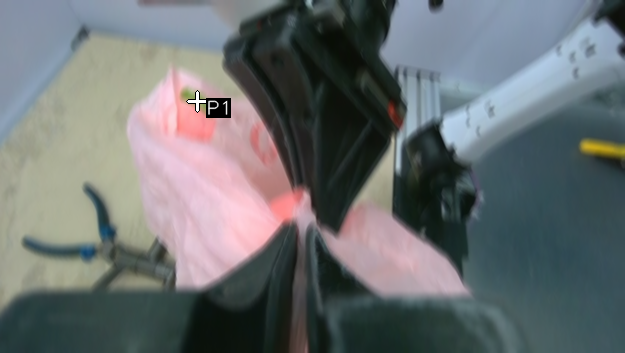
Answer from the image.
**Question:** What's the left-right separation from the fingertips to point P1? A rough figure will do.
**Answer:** Lining my fingers up with point P1 takes a sideways move of 0.09 metres left.

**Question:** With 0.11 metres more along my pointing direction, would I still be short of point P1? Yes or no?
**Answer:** Yes.

